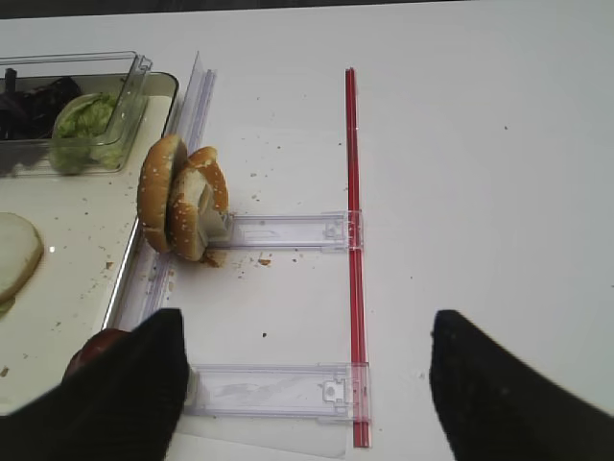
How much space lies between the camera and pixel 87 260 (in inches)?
15.89

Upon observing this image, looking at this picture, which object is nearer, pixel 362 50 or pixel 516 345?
pixel 516 345

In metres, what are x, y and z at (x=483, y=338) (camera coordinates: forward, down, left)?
(0.100, 0.026, -0.037)

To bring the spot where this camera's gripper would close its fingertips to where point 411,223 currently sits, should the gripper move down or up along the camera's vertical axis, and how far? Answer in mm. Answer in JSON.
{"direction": "up", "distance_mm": 27}

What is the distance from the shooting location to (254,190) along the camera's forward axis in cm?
44.2

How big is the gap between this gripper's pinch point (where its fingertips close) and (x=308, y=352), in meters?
0.24

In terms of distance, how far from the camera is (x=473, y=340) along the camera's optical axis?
9.8 centimetres

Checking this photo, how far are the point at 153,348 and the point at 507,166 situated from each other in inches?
16.37

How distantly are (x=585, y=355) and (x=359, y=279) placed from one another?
0.17 meters

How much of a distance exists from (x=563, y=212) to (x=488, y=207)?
62mm

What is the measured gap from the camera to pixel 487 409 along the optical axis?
0.09 metres

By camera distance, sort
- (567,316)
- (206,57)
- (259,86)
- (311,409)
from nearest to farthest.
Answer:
(311,409)
(567,316)
(259,86)
(206,57)

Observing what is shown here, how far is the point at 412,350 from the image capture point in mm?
343

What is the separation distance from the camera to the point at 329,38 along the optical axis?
58.5 centimetres

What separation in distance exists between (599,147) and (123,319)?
1.492 ft

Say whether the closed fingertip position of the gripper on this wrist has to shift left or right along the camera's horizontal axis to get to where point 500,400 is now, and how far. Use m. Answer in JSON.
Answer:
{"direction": "right", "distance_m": 0.033}

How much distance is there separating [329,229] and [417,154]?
124 millimetres

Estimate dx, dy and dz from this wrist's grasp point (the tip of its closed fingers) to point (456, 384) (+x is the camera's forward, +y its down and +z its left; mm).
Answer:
(-17, 3, -32)

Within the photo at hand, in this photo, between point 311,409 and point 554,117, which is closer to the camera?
point 311,409

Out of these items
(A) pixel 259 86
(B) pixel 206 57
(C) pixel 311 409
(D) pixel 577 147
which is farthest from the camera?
(B) pixel 206 57

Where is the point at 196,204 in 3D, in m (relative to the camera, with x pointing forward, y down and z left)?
(0.338, -0.009, 0.082)

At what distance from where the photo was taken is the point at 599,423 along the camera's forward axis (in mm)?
71

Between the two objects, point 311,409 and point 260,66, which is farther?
point 260,66

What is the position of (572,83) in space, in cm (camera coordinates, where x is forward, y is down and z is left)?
(51.0, -14.3, -28.3)

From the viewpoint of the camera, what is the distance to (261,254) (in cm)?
39.9

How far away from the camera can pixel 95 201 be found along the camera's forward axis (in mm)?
444

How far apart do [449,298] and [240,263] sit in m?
0.17
